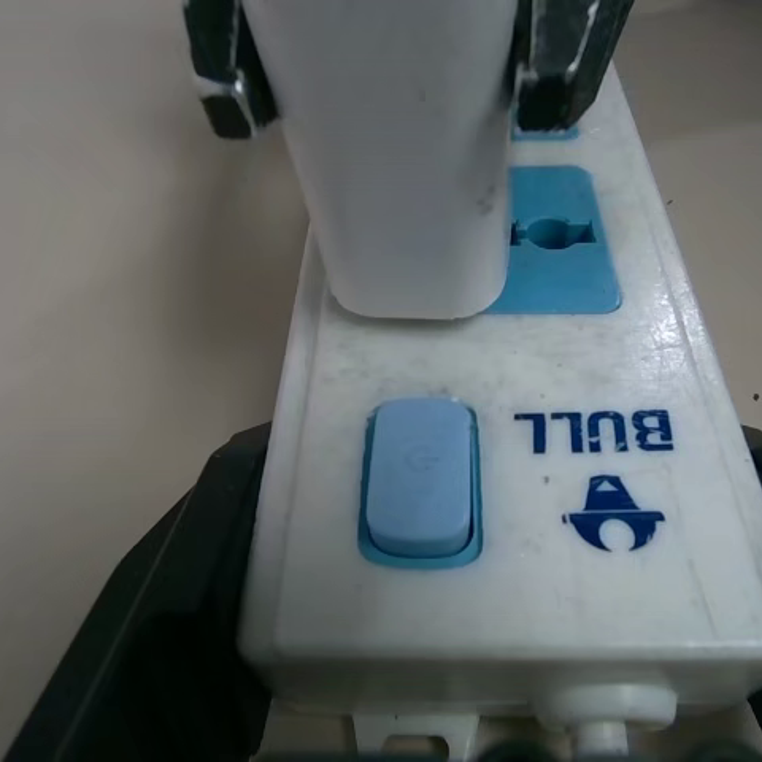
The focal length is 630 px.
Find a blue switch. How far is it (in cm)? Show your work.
Position in the image: (421, 481)
Edges: (420, 397), (420, 567)
Span in the image = 567 − 397 = 170 px
True span ≈ 1.9 cm
Depth = focal length × true span ÷ span in the image = 630 × 1.9 ÷ 170 = 7.0 cm
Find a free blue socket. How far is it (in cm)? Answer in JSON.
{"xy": [558, 243], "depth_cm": 9.8}
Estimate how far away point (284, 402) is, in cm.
7.7
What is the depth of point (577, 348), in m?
0.082
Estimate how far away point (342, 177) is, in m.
0.063
